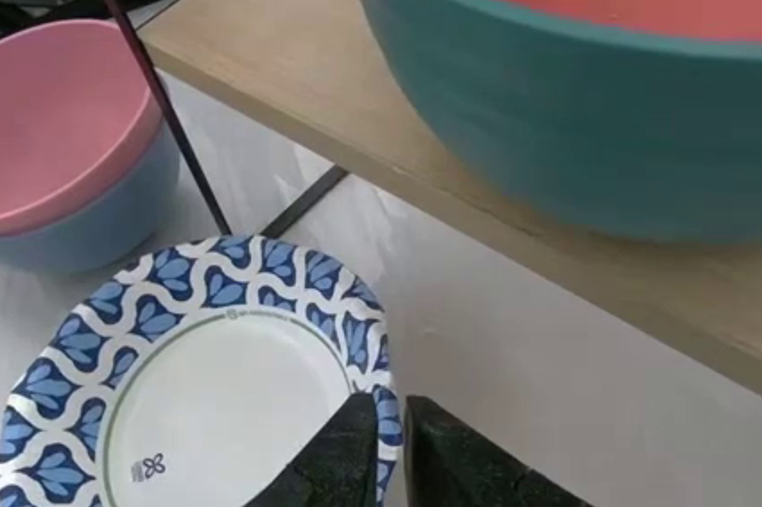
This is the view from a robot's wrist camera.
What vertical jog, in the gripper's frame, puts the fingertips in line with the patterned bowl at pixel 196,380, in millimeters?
81 mm down
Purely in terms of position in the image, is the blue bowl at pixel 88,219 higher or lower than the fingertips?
higher
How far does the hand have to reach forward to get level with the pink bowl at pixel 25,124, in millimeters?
291 mm
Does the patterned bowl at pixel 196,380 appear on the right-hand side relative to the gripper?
no
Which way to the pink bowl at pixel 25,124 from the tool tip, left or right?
left
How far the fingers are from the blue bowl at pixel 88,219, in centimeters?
24.5 cm
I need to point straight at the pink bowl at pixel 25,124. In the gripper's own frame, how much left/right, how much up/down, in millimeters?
212 mm left and 44 mm up
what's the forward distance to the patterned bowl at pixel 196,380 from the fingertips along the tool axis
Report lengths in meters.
0.179 m
